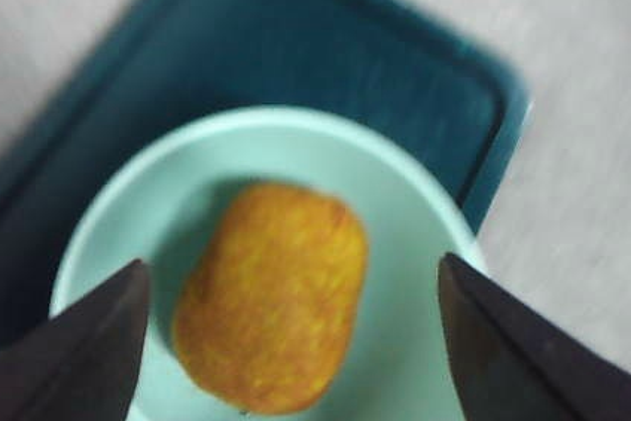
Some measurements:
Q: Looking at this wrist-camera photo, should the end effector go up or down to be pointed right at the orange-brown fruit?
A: The answer is down.
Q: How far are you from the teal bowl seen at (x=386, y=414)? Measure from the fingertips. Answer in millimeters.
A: The fingertips are 112 mm from the teal bowl.
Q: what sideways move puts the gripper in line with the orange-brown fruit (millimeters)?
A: That's 10 mm to the left.
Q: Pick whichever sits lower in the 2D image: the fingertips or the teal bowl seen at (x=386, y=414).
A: The teal bowl seen at (x=386, y=414) is lower in the 2D image.
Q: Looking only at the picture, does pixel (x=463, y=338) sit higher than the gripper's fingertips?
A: No.
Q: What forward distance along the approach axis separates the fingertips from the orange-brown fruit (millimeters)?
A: Close to 57 mm.
